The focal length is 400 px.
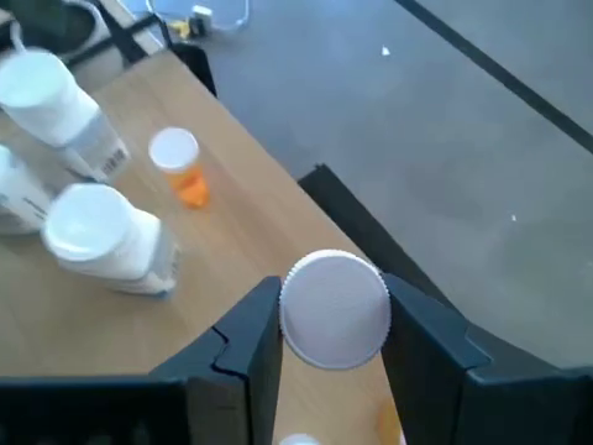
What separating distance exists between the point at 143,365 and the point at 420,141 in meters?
1.424

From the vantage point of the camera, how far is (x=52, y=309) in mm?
246

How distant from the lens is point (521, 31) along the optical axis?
1714 millimetres

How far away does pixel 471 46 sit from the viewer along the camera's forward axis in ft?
5.467

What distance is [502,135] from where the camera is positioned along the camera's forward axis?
1509mm

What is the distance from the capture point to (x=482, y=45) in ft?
5.516

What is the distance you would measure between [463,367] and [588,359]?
1470 mm

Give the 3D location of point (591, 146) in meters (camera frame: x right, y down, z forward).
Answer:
(1.111, -0.286, 1.495)

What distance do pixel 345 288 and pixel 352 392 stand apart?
0.171m

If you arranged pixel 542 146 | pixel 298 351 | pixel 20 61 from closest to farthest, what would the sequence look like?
pixel 298 351 → pixel 20 61 → pixel 542 146

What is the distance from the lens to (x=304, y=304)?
89 mm

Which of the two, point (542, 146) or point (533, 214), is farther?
point (542, 146)

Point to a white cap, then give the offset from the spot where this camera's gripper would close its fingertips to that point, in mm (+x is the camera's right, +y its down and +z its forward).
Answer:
(332, 308), offset (-2, 0, -20)

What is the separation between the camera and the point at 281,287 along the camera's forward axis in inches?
3.81

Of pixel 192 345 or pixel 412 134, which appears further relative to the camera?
pixel 412 134

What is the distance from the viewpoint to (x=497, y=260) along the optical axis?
4.298 feet

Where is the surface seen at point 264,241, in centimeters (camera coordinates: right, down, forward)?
(-2.1, 1.3, 27.0)

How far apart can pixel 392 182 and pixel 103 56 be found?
1.122 m
